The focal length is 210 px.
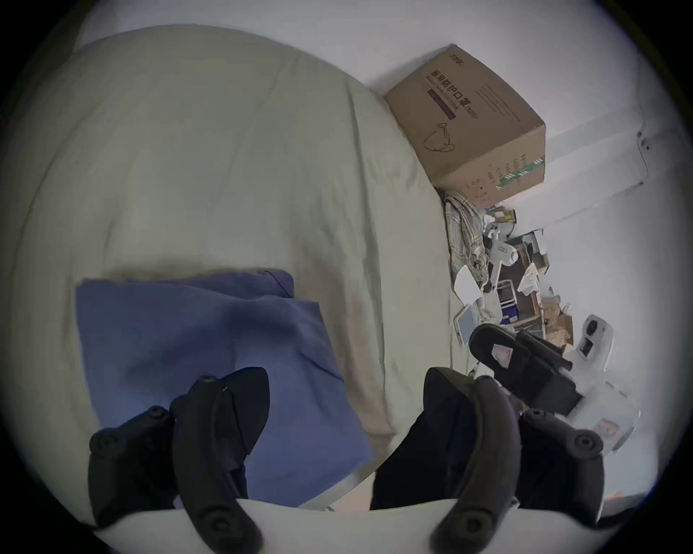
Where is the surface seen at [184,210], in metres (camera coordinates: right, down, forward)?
(-0.153, -0.064, 0.148)

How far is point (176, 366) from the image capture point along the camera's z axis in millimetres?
106

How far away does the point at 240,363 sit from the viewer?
0.134 m

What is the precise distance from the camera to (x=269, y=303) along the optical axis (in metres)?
0.165

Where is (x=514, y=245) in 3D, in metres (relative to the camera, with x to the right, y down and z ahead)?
(1.988, -0.392, 1.889)

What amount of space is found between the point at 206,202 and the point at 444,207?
689 mm

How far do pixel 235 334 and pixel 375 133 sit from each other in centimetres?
57.6

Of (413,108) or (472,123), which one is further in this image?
(413,108)

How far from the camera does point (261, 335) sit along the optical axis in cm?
15.7

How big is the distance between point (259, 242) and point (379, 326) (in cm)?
18.1

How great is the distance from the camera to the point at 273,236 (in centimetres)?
20.4

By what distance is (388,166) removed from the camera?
0.438m

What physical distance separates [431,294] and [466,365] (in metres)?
0.232

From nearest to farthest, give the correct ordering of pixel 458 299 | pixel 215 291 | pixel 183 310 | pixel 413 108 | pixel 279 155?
pixel 183 310 < pixel 215 291 < pixel 279 155 < pixel 458 299 < pixel 413 108

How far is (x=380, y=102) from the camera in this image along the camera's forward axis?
674mm

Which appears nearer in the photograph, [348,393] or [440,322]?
[348,393]

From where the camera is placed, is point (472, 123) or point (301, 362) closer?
point (301, 362)

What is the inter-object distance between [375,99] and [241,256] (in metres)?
0.894

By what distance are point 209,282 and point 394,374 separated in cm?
25.0

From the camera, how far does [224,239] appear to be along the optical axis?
0.169 meters

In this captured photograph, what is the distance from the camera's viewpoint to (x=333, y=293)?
0.767 ft

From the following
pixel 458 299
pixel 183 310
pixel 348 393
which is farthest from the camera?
pixel 458 299

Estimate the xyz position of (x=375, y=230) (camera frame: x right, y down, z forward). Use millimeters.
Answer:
(45, -77, 322)
